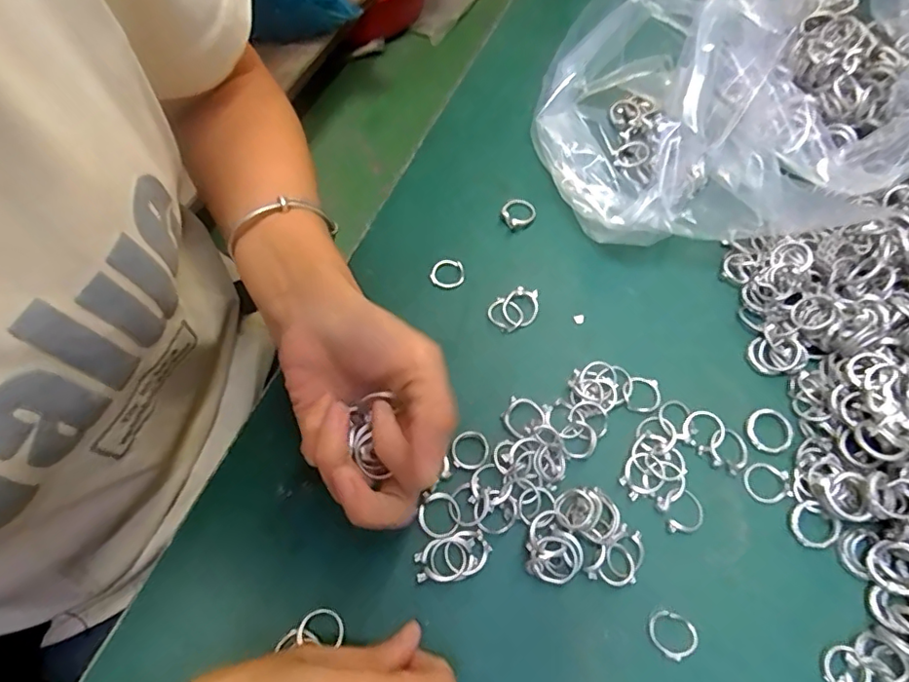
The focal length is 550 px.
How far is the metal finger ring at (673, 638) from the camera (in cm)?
26.1
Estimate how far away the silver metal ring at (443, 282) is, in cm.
34.1
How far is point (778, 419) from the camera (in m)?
0.301
